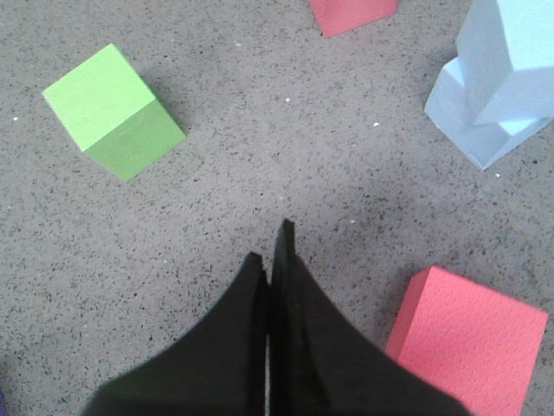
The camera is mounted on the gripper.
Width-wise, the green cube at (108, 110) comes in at 0.059 m.
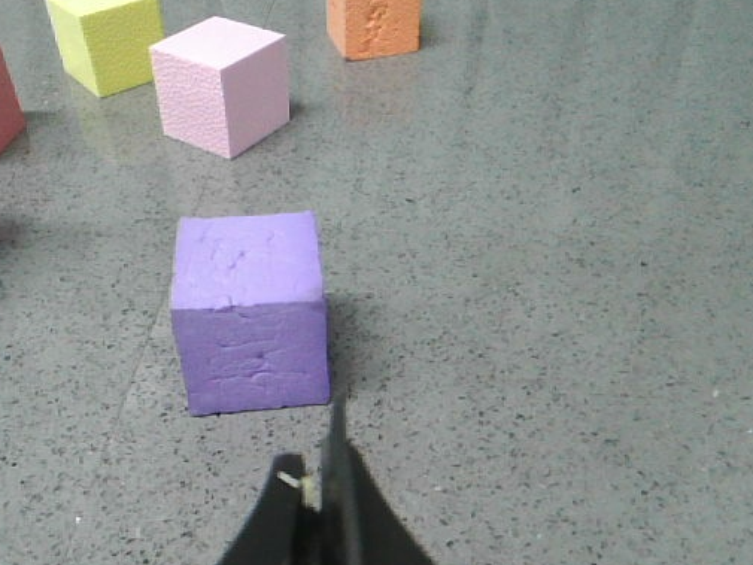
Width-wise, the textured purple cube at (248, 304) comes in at 0.057 m.
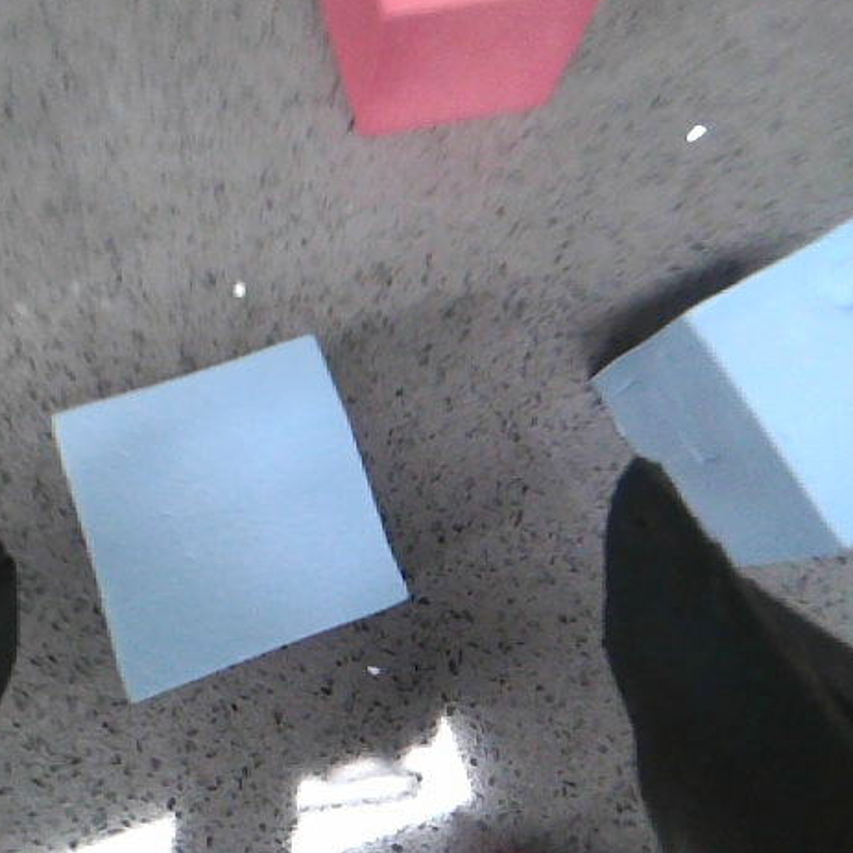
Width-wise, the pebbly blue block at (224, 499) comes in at 0.057 m.
